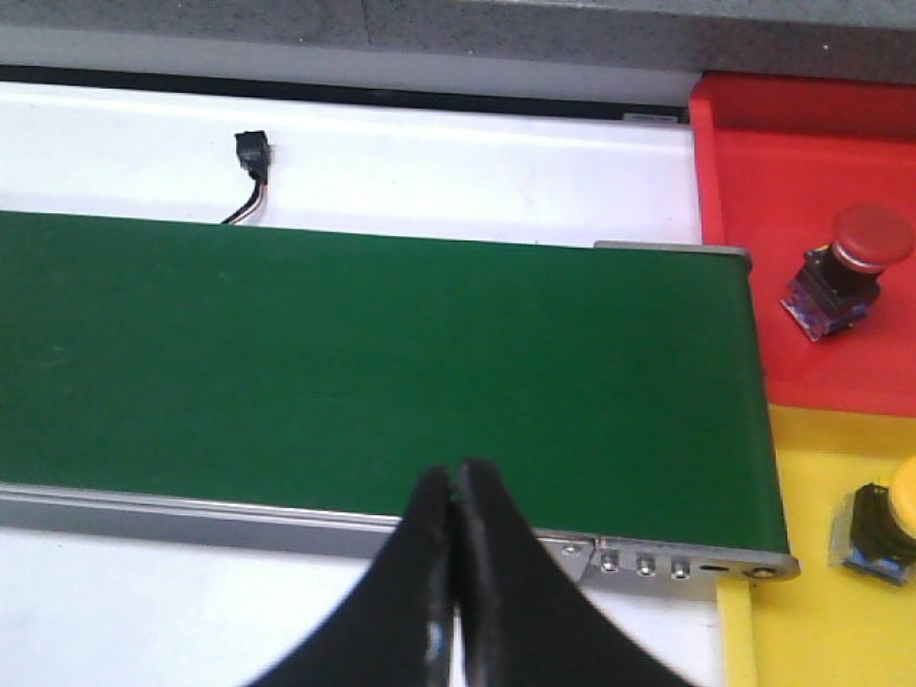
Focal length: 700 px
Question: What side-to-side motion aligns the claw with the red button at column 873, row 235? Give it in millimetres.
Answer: Roughly 202 millimetres right for the red button at column 873, row 235.

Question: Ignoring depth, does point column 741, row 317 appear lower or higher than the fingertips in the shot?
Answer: In the shot, point column 741, row 317 appears higher than the fingertips.

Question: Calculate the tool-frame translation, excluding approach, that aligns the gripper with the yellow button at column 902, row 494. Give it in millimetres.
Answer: To center the yellow button at column 902, row 494 on the tool axis, the gripper moves 176 millimetres right and 92 millimetres down.

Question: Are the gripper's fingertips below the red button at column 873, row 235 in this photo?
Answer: Yes.

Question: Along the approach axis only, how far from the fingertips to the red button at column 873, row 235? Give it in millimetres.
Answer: Close to 247 millimetres.

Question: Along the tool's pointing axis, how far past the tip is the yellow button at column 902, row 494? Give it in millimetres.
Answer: 147 millimetres in the pointing direction.

